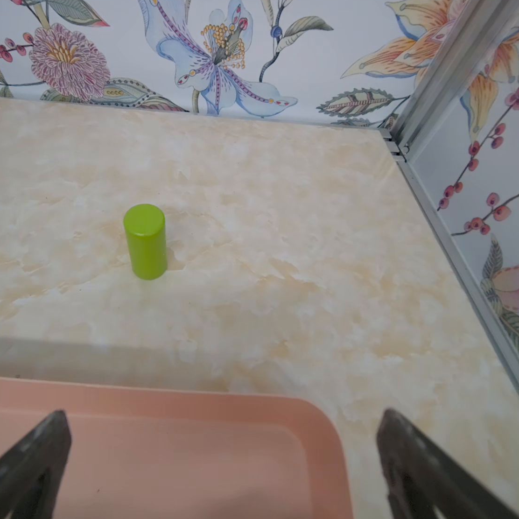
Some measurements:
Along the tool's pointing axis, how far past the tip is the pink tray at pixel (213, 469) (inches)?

2.2

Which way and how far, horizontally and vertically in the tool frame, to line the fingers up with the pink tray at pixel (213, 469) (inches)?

left: 0.3, down: 4.4

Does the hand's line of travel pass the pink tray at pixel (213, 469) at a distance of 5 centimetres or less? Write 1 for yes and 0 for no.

0

